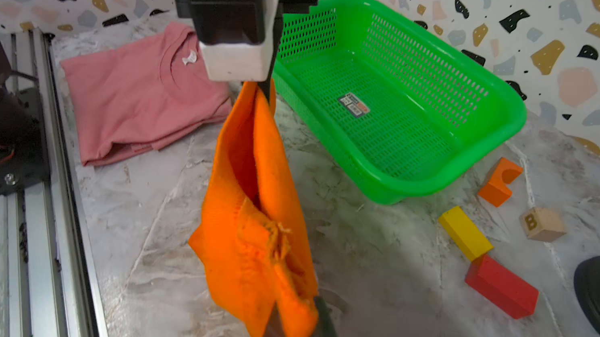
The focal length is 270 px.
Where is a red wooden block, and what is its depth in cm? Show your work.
Pixel: (498, 284)
Endpoints: (492, 302), (513, 273)
Span in the image = sqrt((513 - 492)^2 + (302 - 273)^2) = 36 px
Actual span ≈ 3.8 cm
Distance = focal length * actual span / span in the image = 270 * 3.8 / 36 = 28.5 cm
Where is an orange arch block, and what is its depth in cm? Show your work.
Pixel: (495, 192)
Endpoints: (489, 202), (512, 162)
Span in the image = sqrt((512 - 489)^2 + (202 - 162)^2) = 46 px
Actual span ≈ 6.4 cm
Distance = focal length * actual span / span in the image = 270 * 6.4 / 46 = 37.6 cm
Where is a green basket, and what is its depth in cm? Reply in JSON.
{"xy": [441, 108], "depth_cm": 45.2}
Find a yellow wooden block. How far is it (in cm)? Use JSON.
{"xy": [457, 224], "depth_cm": 34.4}
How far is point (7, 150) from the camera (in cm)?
37.6
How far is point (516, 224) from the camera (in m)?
0.365
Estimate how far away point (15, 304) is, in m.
0.283
